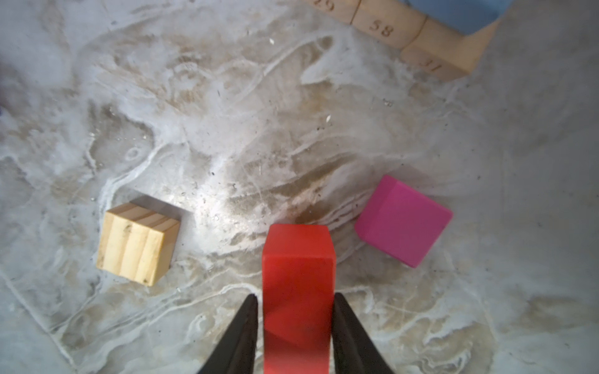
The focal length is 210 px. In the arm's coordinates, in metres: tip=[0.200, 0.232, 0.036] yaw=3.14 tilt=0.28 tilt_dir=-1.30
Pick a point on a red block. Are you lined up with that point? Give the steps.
Red block: at (298, 291)
Spot straight below the gripper: (292, 305)
Error right in the picture ~ 0.003 m
Error up in the picture ~ 0.012 m
Picture right, in the arm's axes = (cos(yaw), sin(yaw)) = (cos(3.14), sin(3.14)) = (-1.000, 0.002)
Picture up, in the arm's axes = (-sin(yaw), cos(yaw)) = (-0.002, -1.000)
Move = error right * picture right + error up * picture up = 0.003 * (-1.000, 0.002) + 0.012 * (-0.002, -1.000) = (-0.003, -0.012) m
New position = tip + move = (0.200, 0.232) + (-0.003, -0.012) = (0.197, 0.220) m
Distance to move = sqrt((-0.003)**2 + (-0.012)**2) = 0.012 m
Lined up (within 0.02 m)? 0.012 < 0.02, so yes
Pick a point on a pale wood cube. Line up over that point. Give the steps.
Pale wood cube: at (137, 246)
Spot straight below the gripper: (292, 305)
Error right in the picture ~ -0.075 m
Error up in the picture ~ 0.021 m
Picture right, in the arm's axes = (cos(yaw), sin(yaw)) = (cos(3.14), sin(3.14)) = (-1.000, 0.002)
Picture up, in the arm's axes = (-sin(yaw), cos(yaw)) = (-0.002, -1.000)
Move = error right * picture right + error up * picture up = -0.075 * (-1.000, 0.002) + 0.021 * (-0.002, -1.000) = (0.075, -0.021) m
New position = tip + move = (0.200, 0.232) + (0.075, -0.021) = (0.275, 0.211) m
Distance to move = sqrt(0.075**2 + (-0.021)**2) = 0.078 m
Lined up to begin with (within 0.02 m)? 0.078 >= 0.02, so no
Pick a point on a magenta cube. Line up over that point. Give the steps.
Magenta cube: at (403, 220)
Spot straight below the gripper: (292, 305)
Error right in the picture ~ 0.048 m
Error up in the picture ~ 0.035 m
Picture right, in the arm's axes = (cos(yaw), sin(yaw)) = (cos(3.14), sin(3.14)) = (-1.000, 0.002)
Picture up, in the arm's axes = (-sin(yaw), cos(yaw)) = (-0.002, -1.000)
Move = error right * picture right + error up * picture up = 0.048 * (-1.000, 0.002) + 0.035 * (-0.002, -1.000) = (-0.048, -0.035) m
New position = tip + move = (0.200, 0.232) + (-0.048, -0.035) = (0.152, 0.197) m
Distance to move = sqrt((-0.048)**2 + (-0.035)**2) = 0.059 m
Lined up to begin with (within 0.02 m)? 0.059 >= 0.02, so no
